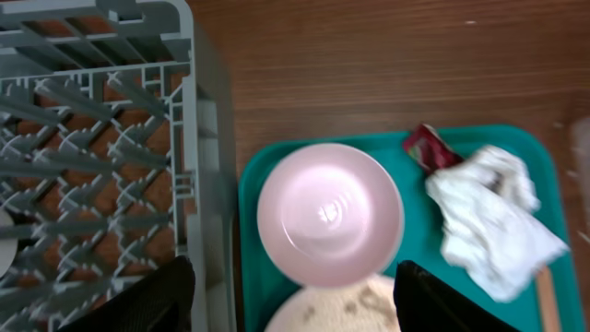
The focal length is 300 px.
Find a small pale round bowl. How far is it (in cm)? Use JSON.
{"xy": [330, 207], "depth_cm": 26.8}
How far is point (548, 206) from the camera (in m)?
0.283
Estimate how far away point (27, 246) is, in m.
0.270
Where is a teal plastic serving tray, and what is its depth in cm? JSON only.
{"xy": [269, 287], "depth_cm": 28.4}
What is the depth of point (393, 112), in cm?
31.0
